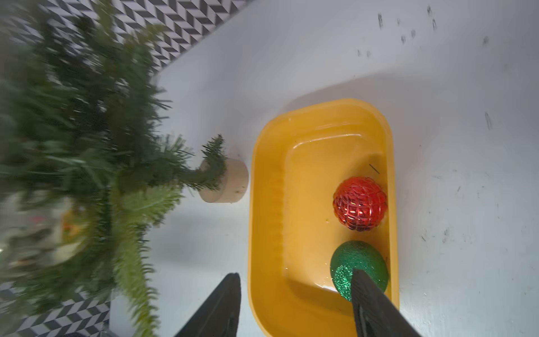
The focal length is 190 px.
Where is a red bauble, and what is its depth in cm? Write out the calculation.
Position in the image: (360, 199)
Endpoints: (345, 224), (374, 182)
Apparent size = √((374 - 345)² + (224 - 182)²) = 51 px
Real size ≈ 5.1 cm
Distance from the camera = focal length × real size / apparent size = 190 × 5.1 / 51 = 19.0 cm
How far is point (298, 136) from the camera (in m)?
0.28
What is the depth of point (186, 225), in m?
0.38
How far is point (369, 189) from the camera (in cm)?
19.0
